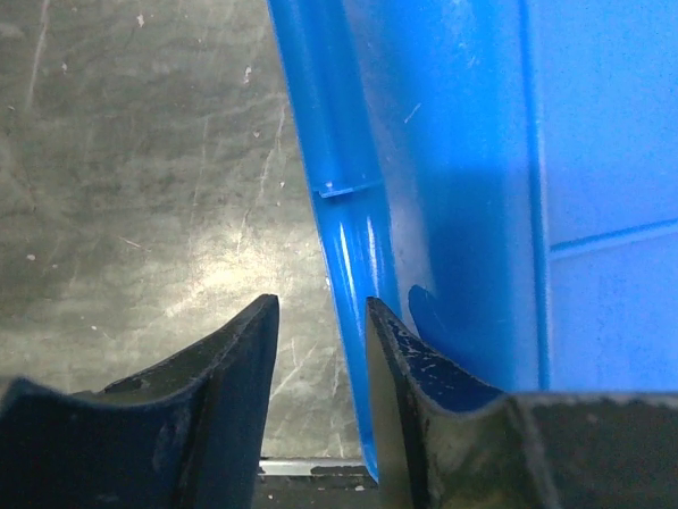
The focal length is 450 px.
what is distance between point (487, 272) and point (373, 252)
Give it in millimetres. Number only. 114
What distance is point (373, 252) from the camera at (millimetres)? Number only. 207
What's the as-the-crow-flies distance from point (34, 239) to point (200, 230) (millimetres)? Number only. 77
